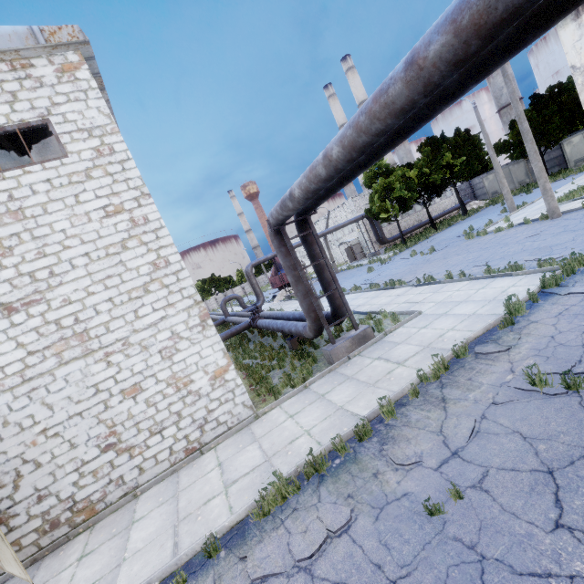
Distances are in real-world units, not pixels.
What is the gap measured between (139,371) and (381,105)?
7964 mm

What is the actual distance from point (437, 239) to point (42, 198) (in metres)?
27.7

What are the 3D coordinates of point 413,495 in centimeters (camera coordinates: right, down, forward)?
(169, 282, 404)

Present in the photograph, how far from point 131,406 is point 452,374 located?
7.83 m

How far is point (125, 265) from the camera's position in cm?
777

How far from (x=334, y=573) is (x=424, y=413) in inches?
119

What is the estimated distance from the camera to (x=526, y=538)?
305 centimetres

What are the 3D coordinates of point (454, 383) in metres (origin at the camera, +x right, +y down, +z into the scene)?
(3.33, 1.87, 5.97)

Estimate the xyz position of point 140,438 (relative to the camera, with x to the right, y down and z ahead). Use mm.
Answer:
(-3948, 3828, 7633)

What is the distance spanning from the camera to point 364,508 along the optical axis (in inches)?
165

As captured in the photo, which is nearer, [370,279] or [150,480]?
[150,480]

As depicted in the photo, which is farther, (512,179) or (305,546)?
(512,179)

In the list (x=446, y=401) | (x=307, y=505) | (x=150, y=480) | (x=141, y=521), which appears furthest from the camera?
(x=150, y=480)

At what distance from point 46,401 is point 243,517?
18.3 ft

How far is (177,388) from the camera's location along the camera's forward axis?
802 cm

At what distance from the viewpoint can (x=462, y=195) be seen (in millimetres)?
47250

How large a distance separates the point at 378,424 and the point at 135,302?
6650 millimetres

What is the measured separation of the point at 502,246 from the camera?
1452 cm

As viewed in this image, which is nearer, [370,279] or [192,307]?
[192,307]

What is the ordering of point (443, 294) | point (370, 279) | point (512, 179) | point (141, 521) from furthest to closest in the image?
point (512, 179)
point (370, 279)
point (443, 294)
point (141, 521)

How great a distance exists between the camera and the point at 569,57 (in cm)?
1550

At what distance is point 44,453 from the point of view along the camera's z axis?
691cm

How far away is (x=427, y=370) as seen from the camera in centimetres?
662
